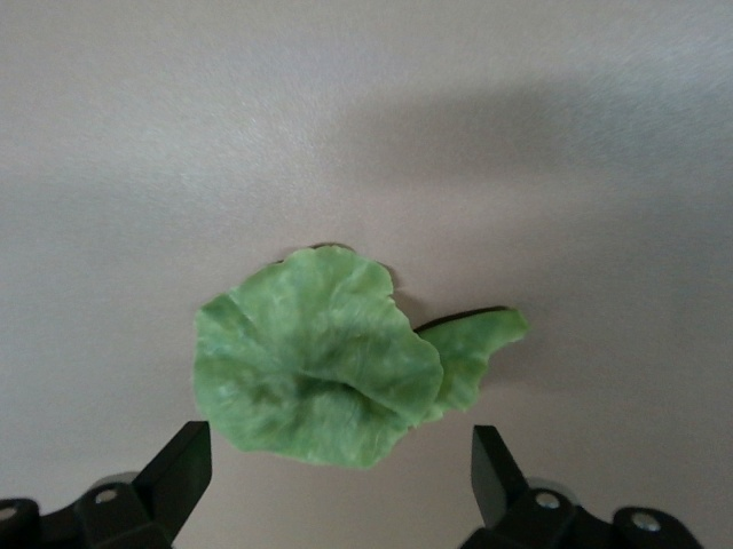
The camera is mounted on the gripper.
(1) Which is nearer in depth, point (640, 309) or point (635, 66)?
(A) point (635, 66) (B) point (640, 309)
Solution: (A)
(2) Estimate how far from the lens point (409, 203) is.
(A) 7.1 inches (B) 12.5 inches
Solution: (A)
(3) Checking: how far is point (198, 289) from my camera right now?
(A) 7.8 inches (B) 2.4 inches (C) 14.1 inches (D) 4.3 inches
Solution: (A)
